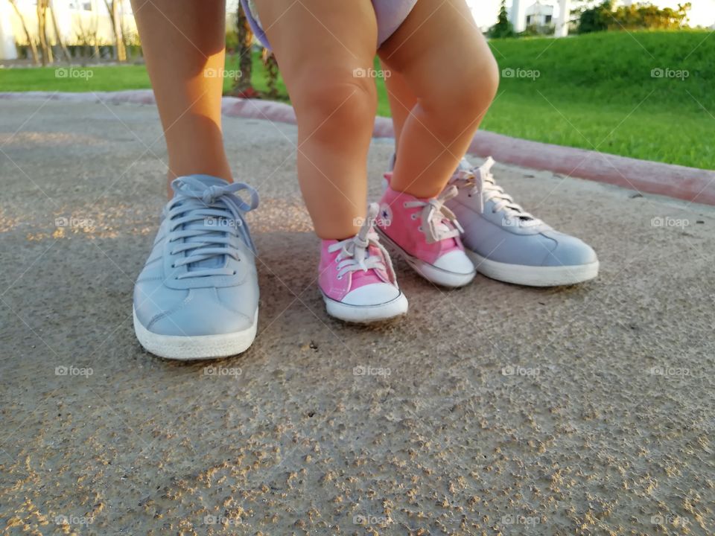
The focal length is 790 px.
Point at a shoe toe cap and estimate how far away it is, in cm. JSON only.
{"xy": [192, 314], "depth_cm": 63.0}
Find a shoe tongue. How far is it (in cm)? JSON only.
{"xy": [206, 236], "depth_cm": 69.9}
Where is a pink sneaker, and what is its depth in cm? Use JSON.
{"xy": [360, 278], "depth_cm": 68.7}
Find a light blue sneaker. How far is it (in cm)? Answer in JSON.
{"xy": [199, 275], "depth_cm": 66.3}
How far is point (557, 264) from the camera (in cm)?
75.3
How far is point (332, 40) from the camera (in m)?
0.643
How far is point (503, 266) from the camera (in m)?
0.778
